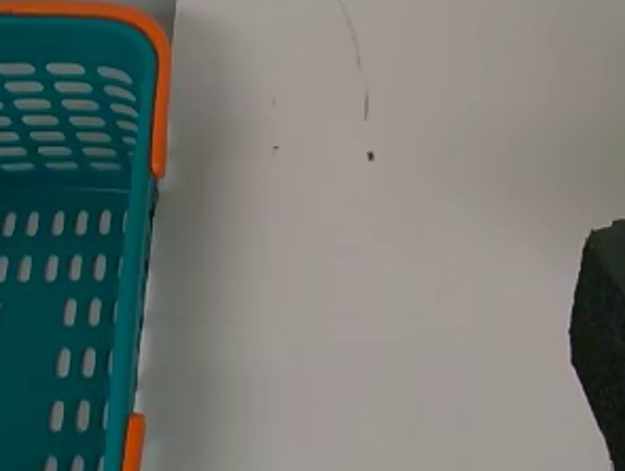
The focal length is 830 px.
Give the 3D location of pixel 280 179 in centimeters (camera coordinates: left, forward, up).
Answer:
(1.9, 49.6, 3.4)

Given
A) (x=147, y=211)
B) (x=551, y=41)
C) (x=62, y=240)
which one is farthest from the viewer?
(x=62, y=240)

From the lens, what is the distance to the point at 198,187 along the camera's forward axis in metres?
0.50

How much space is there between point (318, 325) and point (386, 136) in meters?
0.13

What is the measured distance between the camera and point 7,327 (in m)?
0.61

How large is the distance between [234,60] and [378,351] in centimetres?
21.1

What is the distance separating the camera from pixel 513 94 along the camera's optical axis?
1.695ft

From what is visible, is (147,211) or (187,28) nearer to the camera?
(147,211)

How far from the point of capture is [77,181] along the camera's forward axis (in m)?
0.65

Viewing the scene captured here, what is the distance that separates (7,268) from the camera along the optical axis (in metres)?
0.63

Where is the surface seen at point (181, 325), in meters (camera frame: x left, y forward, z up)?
(0.072, 0.461, -0.049)

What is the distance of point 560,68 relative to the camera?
52.3cm

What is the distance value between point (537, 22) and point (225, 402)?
0.32 meters

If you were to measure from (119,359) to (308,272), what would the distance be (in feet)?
0.41

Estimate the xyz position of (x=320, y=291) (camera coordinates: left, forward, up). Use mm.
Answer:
(-5, 467, -31)

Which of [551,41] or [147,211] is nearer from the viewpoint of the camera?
[147,211]

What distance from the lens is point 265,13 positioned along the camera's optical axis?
54.7 centimetres

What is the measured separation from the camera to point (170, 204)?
1.613 ft

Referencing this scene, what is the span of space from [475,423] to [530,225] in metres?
0.12

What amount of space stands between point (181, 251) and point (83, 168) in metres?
0.20

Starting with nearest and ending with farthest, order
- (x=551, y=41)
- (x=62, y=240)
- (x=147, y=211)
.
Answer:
(x=147, y=211), (x=551, y=41), (x=62, y=240)

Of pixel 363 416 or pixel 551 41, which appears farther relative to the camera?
pixel 551 41

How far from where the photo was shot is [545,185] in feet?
1.61
